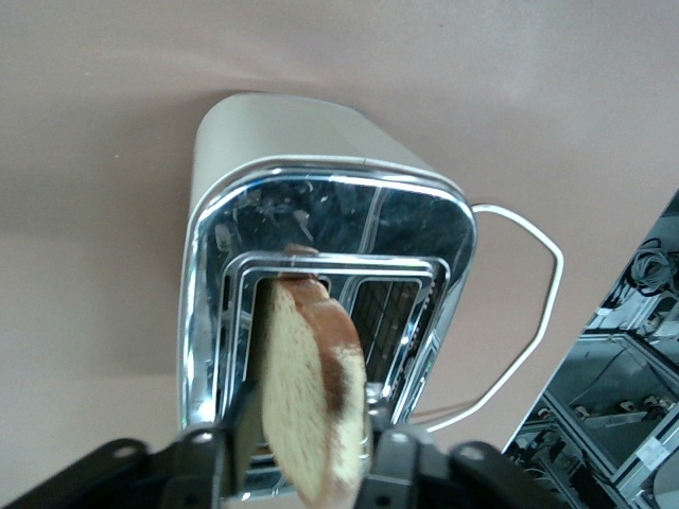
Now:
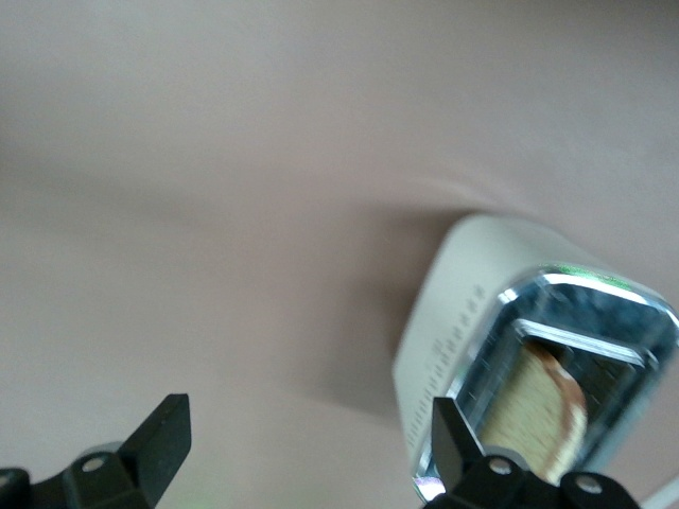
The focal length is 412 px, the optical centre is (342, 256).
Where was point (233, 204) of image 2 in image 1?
out of view
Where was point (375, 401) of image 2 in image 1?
hidden
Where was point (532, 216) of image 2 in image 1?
[315, 86]
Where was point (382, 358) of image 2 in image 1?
[180, 309]
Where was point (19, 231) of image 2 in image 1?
out of view
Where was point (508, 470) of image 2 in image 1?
on the gripper
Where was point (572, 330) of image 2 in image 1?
[320, 251]
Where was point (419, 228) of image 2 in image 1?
[161, 130]
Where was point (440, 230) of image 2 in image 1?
[193, 128]
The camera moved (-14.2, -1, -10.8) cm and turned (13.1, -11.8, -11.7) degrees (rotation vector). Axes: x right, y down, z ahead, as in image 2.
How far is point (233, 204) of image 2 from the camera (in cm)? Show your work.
Same point in image 1: out of view, so can't triangulate
Estimated depth ≈ 44.9 cm
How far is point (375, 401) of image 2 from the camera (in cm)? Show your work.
Same point in image 1: hidden, so can't triangulate
Estimated depth ≈ 53.7 cm
